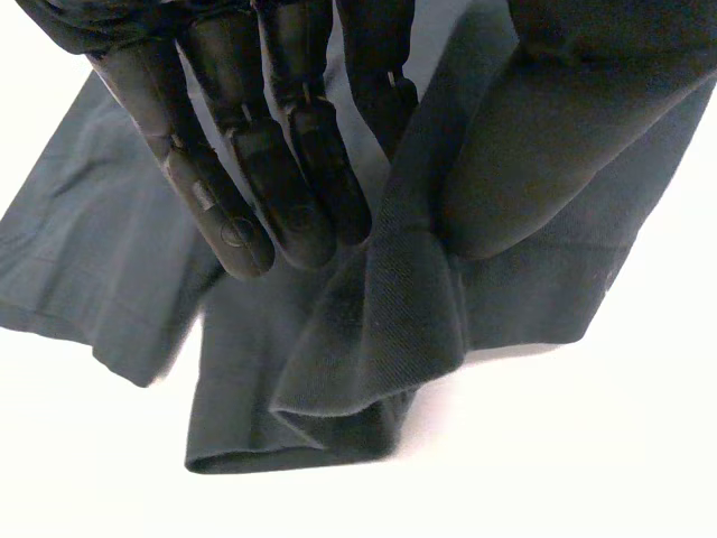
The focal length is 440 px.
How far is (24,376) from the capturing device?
28.3 centimetres

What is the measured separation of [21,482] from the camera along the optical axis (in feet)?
0.82

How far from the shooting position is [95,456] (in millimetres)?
250

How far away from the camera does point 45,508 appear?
24.2 cm

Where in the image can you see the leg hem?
(381, 325)

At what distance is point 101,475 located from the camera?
0.802ft

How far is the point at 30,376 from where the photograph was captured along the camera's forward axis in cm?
28.2
